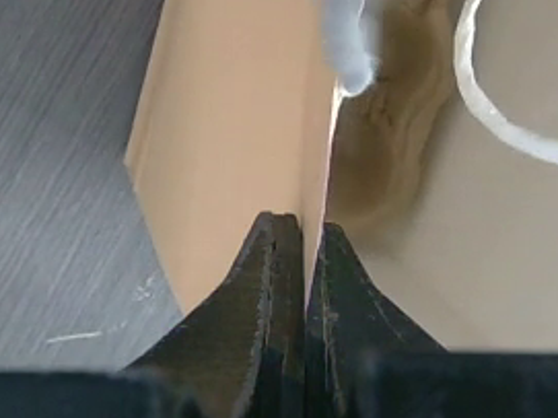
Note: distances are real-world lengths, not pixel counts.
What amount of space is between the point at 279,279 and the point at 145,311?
0.288m

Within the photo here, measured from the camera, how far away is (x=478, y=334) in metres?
0.307

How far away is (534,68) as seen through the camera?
29.8 cm

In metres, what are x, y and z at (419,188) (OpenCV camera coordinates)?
(0.062, -0.009, 0.355)

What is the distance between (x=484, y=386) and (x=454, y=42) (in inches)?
12.71

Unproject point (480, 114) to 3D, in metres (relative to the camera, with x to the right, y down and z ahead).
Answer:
(0.083, -0.039, 0.326)

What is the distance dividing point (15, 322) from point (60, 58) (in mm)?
121

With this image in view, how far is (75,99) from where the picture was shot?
35.1cm

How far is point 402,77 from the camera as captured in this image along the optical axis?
0.348 metres

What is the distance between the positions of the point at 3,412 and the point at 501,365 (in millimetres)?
21

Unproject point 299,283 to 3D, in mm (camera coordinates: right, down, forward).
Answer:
(3, 10, 111)

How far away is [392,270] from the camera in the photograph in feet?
1.175

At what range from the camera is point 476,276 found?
1.025 ft

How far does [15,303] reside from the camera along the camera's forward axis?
1.219 feet

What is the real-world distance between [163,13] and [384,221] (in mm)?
132

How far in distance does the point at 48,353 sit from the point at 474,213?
0.204 meters

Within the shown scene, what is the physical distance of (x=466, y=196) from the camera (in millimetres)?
326

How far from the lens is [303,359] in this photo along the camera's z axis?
0.309 feet
